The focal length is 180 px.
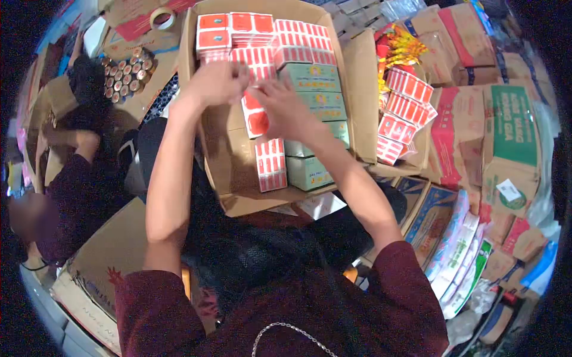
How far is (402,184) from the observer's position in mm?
836

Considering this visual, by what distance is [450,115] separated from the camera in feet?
1.53

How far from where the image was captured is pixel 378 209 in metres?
0.29

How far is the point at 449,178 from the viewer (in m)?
0.59

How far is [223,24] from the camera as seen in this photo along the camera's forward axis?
0.29m

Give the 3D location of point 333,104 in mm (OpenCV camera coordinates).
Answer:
(112, -179, 406)

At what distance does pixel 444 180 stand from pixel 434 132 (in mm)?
292

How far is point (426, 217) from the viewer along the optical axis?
25.68 inches

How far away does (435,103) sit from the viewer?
1.800 feet

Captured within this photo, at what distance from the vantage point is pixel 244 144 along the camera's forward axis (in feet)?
1.57

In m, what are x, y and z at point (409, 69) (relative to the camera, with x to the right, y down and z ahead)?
(0.380, -0.338, 0.393)

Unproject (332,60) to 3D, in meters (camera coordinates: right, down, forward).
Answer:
(0.118, -0.305, 0.389)

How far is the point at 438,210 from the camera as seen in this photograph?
616 millimetres
